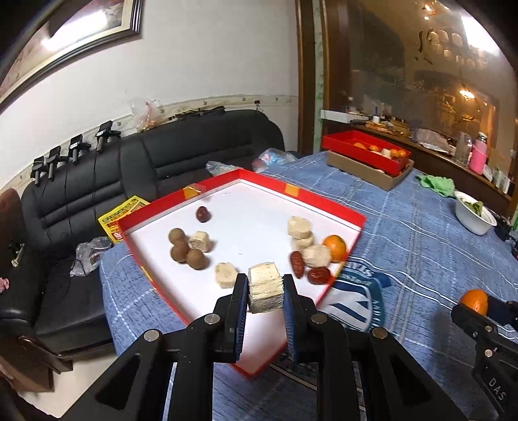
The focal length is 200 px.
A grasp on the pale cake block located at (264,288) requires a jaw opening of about 1.8 cm.
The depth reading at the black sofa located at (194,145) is 102.0 cm.
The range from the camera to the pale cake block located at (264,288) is 10.2 cm.
